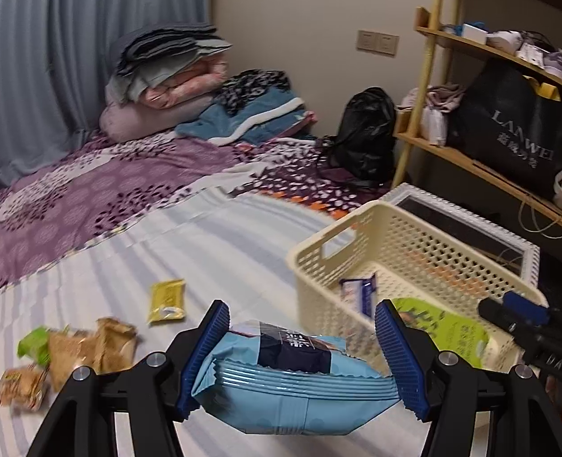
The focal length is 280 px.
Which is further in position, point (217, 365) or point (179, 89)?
point (179, 89)

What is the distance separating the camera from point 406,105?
70.4 cm

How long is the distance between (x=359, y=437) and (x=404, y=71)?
3.482ft

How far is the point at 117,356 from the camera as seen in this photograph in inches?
9.59

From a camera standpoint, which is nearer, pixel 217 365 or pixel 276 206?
pixel 217 365

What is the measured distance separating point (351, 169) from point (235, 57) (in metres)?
1.052

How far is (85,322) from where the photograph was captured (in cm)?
31.8

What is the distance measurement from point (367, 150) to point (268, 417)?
33.95 inches

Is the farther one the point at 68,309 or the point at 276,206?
the point at 276,206

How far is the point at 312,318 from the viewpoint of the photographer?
0.961ft

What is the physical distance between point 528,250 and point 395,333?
2.045 feet

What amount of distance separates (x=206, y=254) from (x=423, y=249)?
0.335m

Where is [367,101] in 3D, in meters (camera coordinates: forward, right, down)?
(0.837, 0.289, -0.435)

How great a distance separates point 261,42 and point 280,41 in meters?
0.138

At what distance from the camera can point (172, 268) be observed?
42.1cm

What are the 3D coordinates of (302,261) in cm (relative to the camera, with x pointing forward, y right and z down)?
(29.6, 2.3, 3.5)

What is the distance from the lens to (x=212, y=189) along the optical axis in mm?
765

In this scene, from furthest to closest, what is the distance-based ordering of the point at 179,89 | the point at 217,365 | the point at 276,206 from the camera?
the point at 179,89 → the point at 276,206 → the point at 217,365

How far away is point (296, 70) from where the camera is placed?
3.779 ft

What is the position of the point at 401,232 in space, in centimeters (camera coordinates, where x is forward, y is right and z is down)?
(36.2, 16.9, 0.4)

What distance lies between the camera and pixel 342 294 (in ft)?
1.135

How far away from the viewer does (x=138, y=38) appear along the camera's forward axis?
2.782 feet

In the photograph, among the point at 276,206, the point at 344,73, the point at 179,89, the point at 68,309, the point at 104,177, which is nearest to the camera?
the point at 68,309
